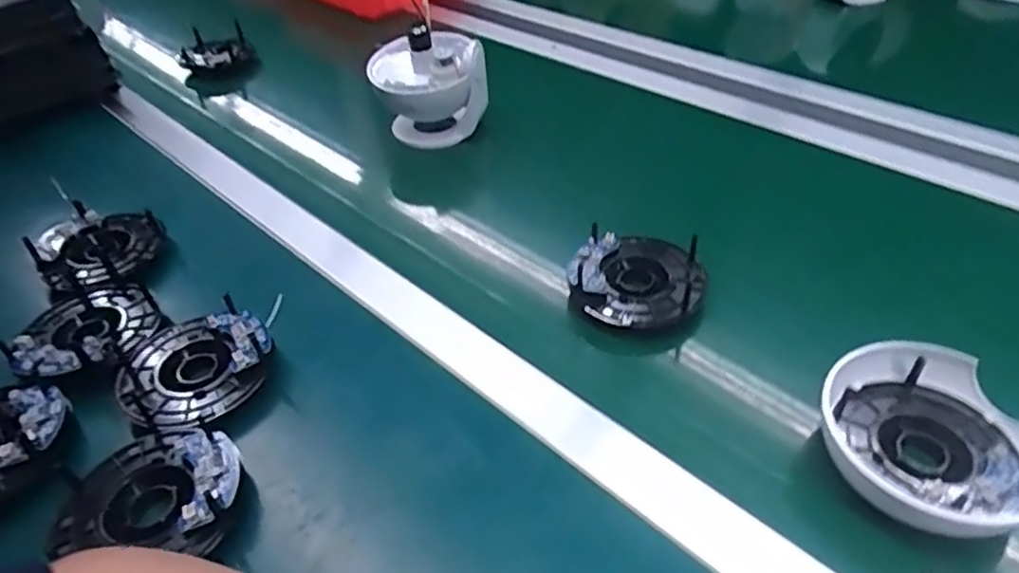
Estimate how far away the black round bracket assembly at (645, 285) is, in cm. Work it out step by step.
Edges: (567, 277), (707, 277)
Actual size ≈ 10.8 cm
Apparent size = 707 − 567 = 140 px
Focal length ≈ 670 px
Depth = focal length × actual size ÷ apparent size = 670 × 10.8 ÷ 140 = 51.7 cm
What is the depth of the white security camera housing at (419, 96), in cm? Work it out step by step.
Edges: (366, 76), (487, 76)
Actual size ≈ 13.1 cm
Apparent size = 487 − 366 = 121 px
Depth = focal length × actual size ÷ apparent size = 670 × 13.1 ÷ 121 = 72.5 cm
